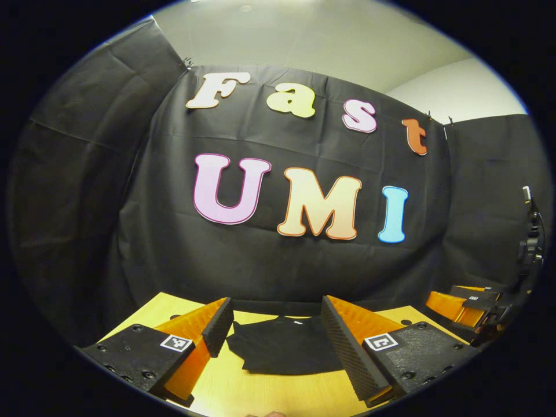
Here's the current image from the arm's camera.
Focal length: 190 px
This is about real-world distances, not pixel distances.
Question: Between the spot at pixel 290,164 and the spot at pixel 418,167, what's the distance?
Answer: Around 29.2 inches, point to point.

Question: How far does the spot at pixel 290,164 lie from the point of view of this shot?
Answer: Roughly 28.6 inches from the viewpoint.

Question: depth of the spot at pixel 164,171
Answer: It's 26.6 inches away.

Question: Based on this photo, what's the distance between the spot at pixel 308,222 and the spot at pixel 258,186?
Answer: Close to 10.2 inches.

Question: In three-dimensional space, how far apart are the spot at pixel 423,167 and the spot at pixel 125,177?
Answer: About 60.7 inches.

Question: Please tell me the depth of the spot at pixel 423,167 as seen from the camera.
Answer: Around 31.1 inches.

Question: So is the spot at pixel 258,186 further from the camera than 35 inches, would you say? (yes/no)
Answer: no

